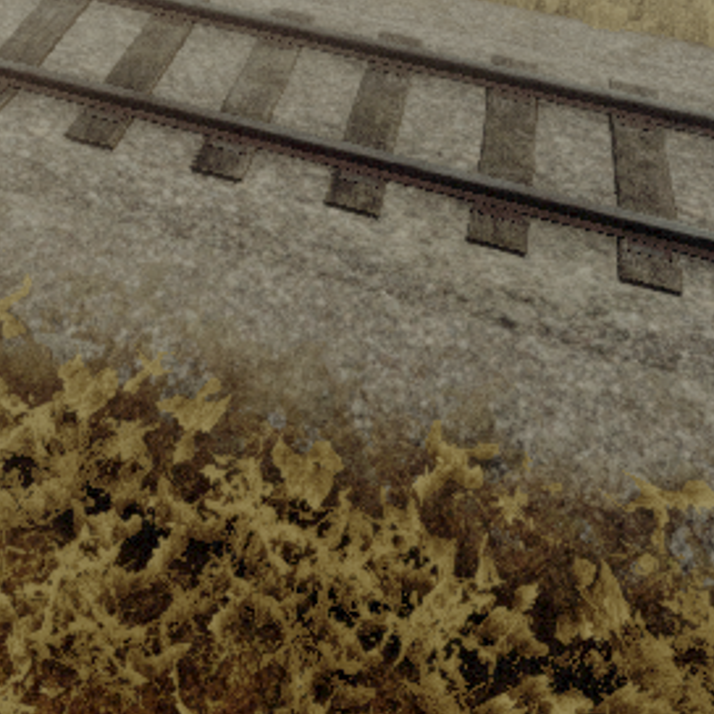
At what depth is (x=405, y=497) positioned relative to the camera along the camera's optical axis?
5.67m

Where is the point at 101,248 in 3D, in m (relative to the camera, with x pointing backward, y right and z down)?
(-5.96, -1.88, -0.79)

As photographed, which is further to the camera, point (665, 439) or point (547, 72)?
point (547, 72)

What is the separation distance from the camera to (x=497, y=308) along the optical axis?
622cm

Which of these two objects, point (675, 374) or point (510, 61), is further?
point (510, 61)

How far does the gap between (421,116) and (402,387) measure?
267 centimetres

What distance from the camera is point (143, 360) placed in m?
5.44

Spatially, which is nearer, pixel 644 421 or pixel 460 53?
pixel 644 421

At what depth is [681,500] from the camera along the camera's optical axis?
5.61 metres

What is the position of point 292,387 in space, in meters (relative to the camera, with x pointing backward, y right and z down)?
(-5.70, -0.45, 0.16)

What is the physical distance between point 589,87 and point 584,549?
392cm

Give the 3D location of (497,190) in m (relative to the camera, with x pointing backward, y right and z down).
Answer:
(-6.50, 1.04, -1.30)

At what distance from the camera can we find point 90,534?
5.27 meters

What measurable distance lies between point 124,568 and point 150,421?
0.89 m

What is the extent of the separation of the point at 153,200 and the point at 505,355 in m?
2.76

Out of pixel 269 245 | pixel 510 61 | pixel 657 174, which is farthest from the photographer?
pixel 510 61

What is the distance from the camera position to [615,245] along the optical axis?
665 centimetres

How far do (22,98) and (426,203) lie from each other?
3.48 m

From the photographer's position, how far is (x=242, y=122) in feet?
21.1

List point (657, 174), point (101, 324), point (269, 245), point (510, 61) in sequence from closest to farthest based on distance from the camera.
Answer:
point (101, 324), point (269, 245), point (657, 174), point (510, 61)

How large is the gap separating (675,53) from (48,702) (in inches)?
312

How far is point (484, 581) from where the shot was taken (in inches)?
223

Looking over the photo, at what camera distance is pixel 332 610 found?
5.47 meters
